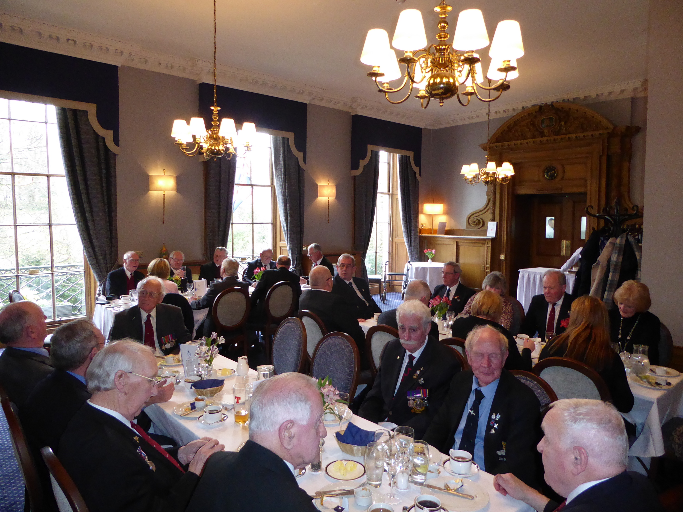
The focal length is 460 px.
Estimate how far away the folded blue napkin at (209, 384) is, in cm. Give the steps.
Opposite edges: (191, 385), (224, 382)
Real size ≈ 19.1 cm
Size in pixels = √((224 − 191)² + (385 − 382)²) = 33 px
Depth = focal length × real size ÷ size in pixels = 460 × 19.1 ÷ 33 = 266.2 cm
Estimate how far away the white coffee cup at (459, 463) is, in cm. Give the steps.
Opposite edges: (460, 449), (460, 474)
Real size ≈ 9.9 cm
Size in pixels = 474 − 449 = 25 px
Depth = focal length × real size ÷ size in pixels = 460 × 9.9 ÷ 25 = 182.2 cm
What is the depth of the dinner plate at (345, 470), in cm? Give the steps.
Opposite edges: (325, 469), (365, 469)
Real size ≈ 16.1 cm
Size in pixels = 365 − 325 = 40 px
Depth = focal length × real size ÷ size in pixels = 460 × 16.1 ÷ 40 = 185.2 cm
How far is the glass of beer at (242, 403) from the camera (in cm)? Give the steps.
Opposite edges: (241, 382), (241, 424)
Real size ≈ 21.9 cm
Size in pixels = 424 − 382 = 42 px
Depth = focal length × real size ÷ size in pixels = 460 × 21.9 ÷ 42 = 239.9 cm
